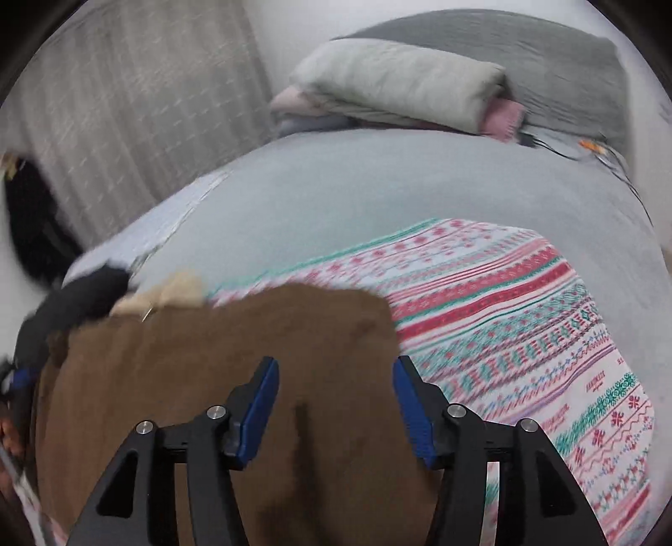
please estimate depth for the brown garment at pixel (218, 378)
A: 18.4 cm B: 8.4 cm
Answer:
A: 18.4 cm
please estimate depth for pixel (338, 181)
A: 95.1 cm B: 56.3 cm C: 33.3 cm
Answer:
B: 56.3 cm
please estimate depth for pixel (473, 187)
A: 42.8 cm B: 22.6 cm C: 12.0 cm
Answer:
A: 42.8 cm
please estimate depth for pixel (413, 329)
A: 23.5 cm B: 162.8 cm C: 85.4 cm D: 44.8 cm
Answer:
A: 23.5 cm
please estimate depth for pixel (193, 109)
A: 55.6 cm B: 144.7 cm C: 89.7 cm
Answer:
B: 144.7 cm
